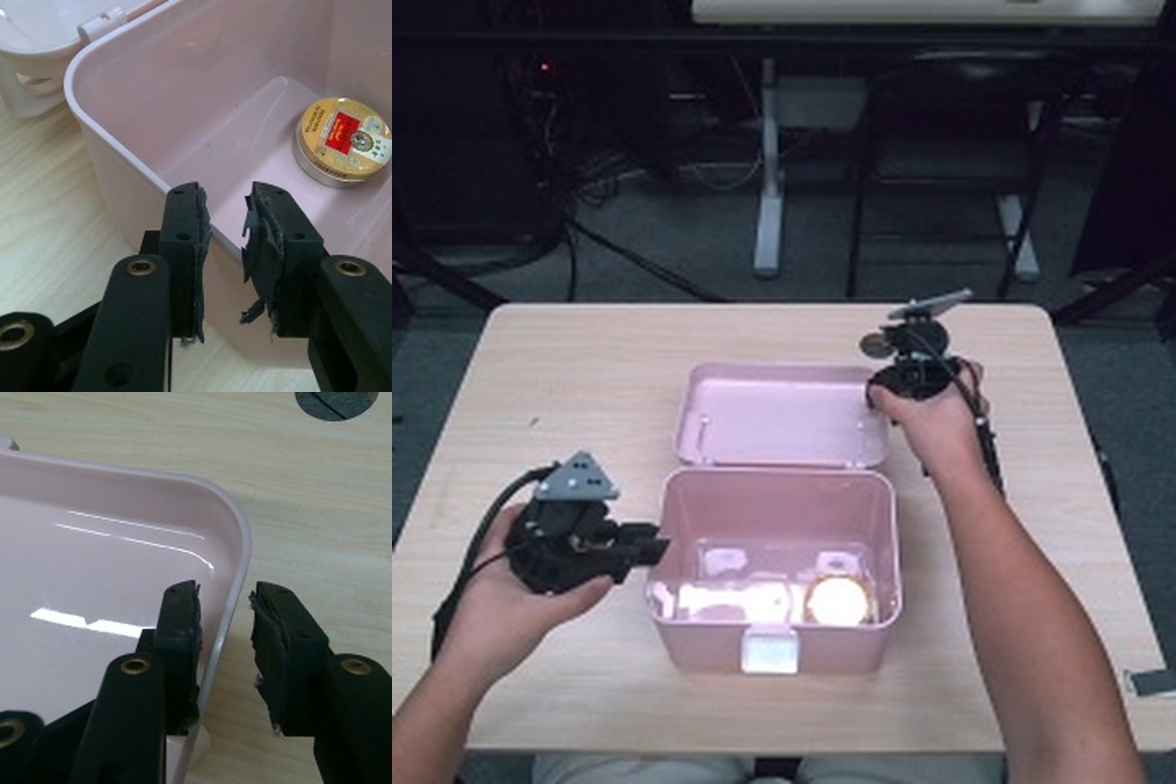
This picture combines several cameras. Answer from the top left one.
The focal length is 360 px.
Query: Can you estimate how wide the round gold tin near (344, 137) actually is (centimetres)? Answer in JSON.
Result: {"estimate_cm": 6.7}
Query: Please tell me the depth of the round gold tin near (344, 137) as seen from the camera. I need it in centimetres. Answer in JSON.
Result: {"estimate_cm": 25.9}
